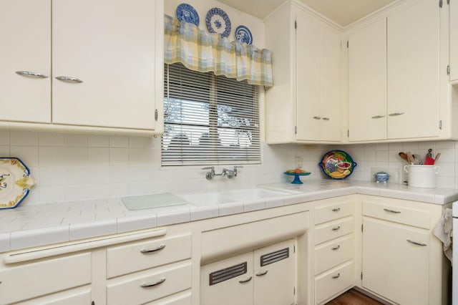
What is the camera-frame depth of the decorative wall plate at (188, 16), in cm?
175.6
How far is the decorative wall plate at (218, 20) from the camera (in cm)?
192.5
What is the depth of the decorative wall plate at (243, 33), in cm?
205.5
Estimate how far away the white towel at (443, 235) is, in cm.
147.9
